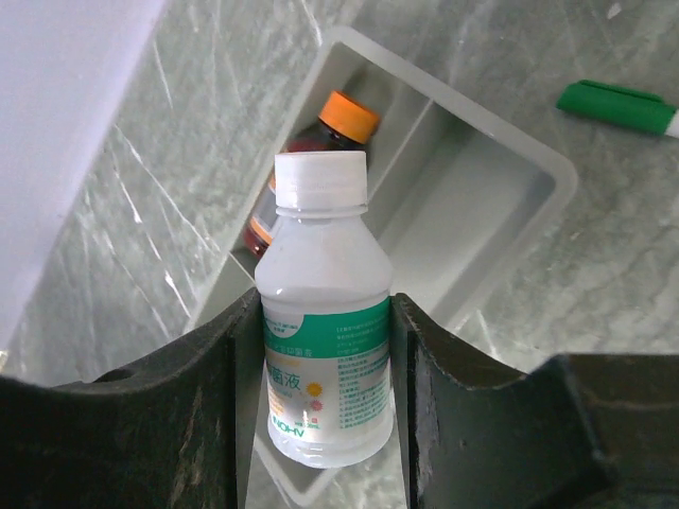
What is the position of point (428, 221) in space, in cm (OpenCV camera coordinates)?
(4.3, -1.6, 22.4)

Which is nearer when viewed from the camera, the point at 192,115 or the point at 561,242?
the point at 561,242

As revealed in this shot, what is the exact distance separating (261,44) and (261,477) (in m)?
0.315

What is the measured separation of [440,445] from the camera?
69 millimetres

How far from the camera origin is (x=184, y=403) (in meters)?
0.071

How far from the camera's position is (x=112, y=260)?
0.417 metres

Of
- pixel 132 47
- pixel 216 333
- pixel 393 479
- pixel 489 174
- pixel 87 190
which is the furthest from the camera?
pixel 87 190

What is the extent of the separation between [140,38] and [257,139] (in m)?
0.180

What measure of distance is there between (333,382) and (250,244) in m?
0.129

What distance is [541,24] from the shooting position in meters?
0.189

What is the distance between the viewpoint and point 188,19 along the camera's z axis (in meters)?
0.329

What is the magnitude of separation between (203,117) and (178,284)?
14.1 cm

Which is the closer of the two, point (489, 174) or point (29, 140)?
point (489, 174)

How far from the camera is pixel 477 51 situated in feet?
0.674

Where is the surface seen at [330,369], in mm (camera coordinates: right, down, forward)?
(-5, 36, 127)

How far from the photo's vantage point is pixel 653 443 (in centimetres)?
3.0

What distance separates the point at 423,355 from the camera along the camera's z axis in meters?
0.088
